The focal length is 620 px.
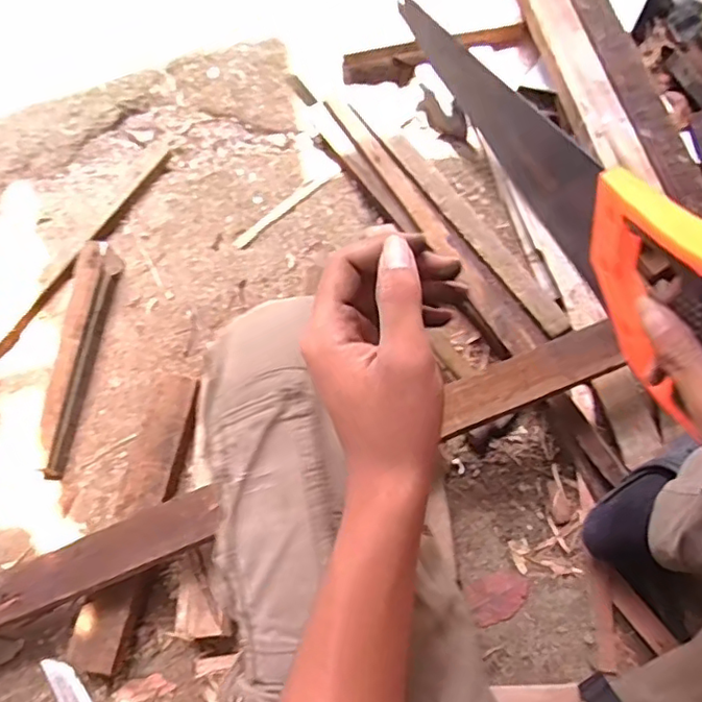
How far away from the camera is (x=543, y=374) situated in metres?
0.73

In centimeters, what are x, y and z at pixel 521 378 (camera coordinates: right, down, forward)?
(20.9, 3.4, 73.0)

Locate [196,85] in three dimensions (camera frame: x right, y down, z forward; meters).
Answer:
(-0.267, -0.472, 1.188)

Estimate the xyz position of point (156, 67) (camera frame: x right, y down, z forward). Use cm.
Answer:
(-35.1, -52.2, 124.5)

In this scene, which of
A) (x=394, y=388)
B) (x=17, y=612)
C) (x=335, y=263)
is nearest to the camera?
(x=394, y=388)

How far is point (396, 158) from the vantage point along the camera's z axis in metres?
0.98

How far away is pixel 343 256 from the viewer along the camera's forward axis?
12.40 inches

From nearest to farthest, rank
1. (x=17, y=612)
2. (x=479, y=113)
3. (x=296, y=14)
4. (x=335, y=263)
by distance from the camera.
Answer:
(x=335, y=263) → (x=479, y=113) → (x=17, y=612) → (x=296, y=14)

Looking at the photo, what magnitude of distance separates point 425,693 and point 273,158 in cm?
92.4

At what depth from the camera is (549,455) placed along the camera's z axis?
0.85m

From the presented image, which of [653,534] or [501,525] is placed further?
[501,525]

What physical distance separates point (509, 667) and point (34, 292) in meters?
0.87

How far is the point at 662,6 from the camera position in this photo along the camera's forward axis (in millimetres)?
1048

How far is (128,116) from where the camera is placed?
46.16 inches

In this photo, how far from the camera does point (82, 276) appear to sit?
95.5 centimetres

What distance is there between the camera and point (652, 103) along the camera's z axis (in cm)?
87.2

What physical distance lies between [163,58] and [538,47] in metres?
0.69

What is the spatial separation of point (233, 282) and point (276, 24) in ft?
1.75

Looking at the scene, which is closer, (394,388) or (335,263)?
(394,388)

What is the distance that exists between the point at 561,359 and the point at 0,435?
2.568 ft

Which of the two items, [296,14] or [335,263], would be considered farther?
[296,14]

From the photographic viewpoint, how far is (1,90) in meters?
1.24

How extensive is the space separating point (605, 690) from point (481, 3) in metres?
1.07
